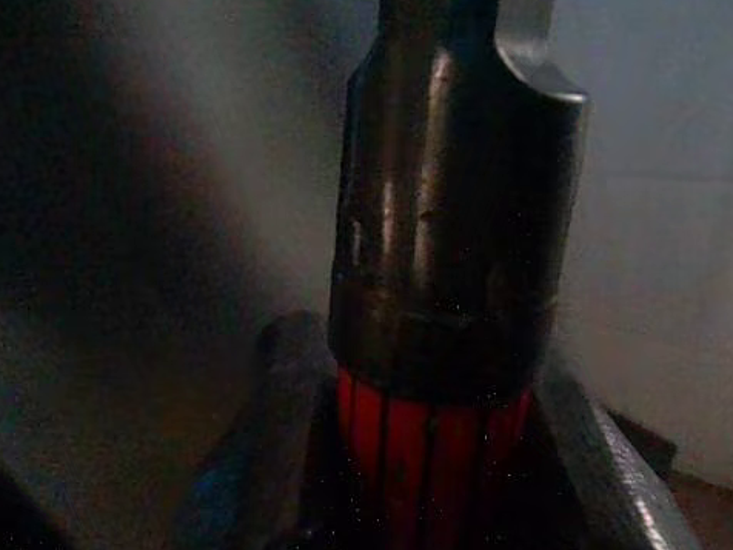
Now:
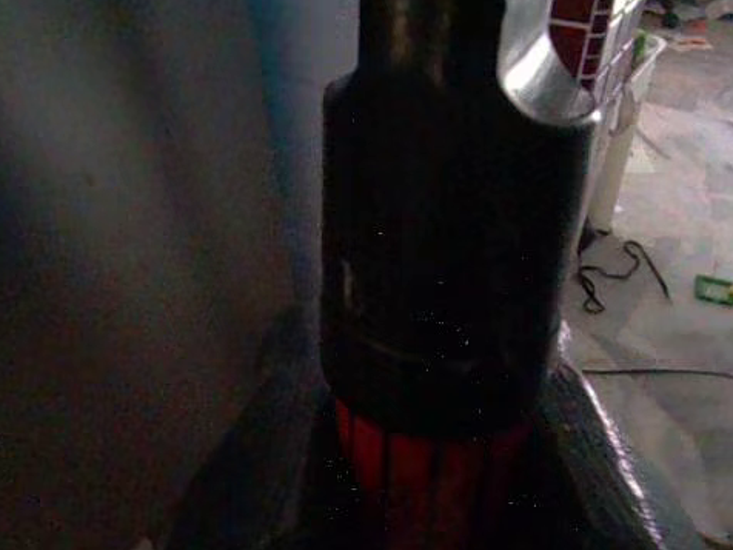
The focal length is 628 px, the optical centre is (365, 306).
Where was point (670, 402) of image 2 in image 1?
out of view
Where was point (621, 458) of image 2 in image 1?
on the gripper
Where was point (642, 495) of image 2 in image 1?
on the gripper
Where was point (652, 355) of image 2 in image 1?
out of view
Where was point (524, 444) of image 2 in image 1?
on the gripper
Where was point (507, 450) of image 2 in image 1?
on the gripper
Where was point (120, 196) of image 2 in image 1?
hidden
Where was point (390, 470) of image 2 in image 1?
on the gripper
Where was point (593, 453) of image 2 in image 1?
on the gripper
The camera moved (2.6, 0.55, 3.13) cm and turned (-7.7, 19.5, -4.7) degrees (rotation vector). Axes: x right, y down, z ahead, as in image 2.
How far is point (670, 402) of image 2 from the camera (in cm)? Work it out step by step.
Same point in image 1: out of view, so can't triangulate
Estimated depth ≈ 99.1 cm
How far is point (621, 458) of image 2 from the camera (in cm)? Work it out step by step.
Same point in image 1: it moves with the camera, so can't triangulate
Estimated depth ≈ 6.3 cm
